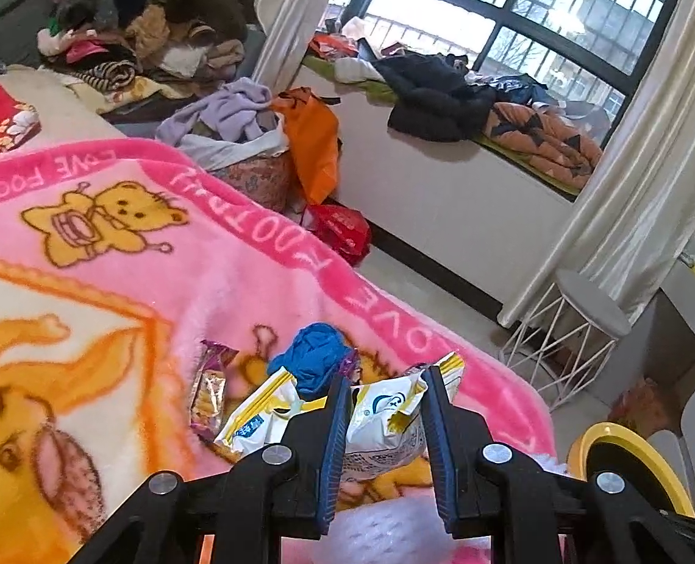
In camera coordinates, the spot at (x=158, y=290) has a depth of 1 foot.
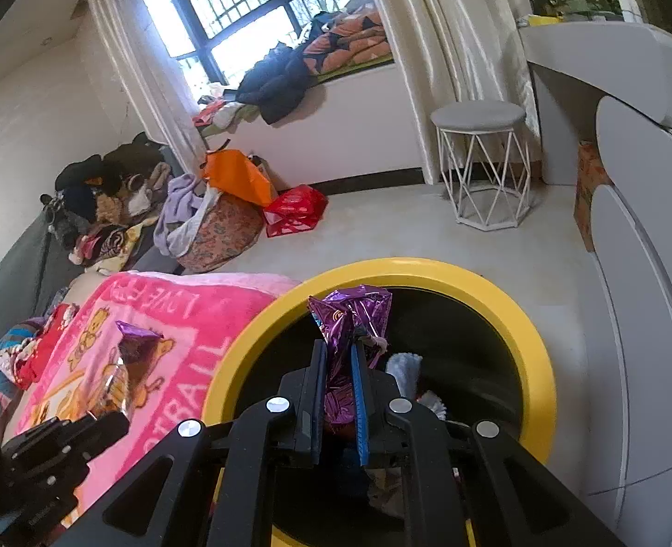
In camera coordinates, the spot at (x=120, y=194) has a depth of 4 feet.
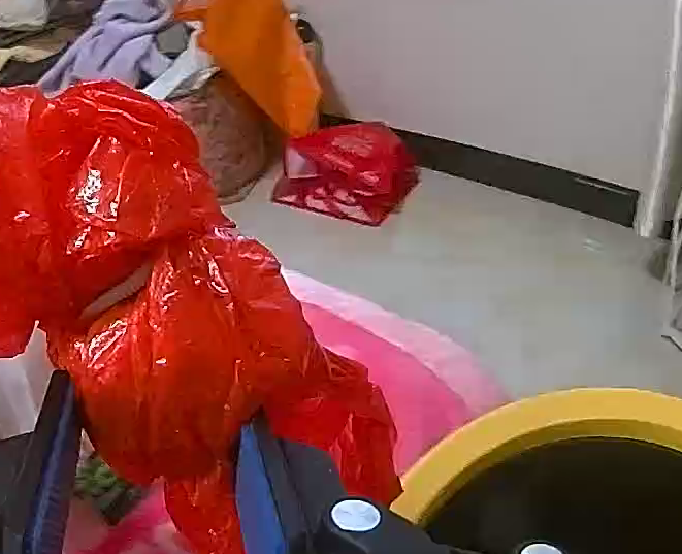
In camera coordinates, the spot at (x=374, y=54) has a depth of 5 feet.
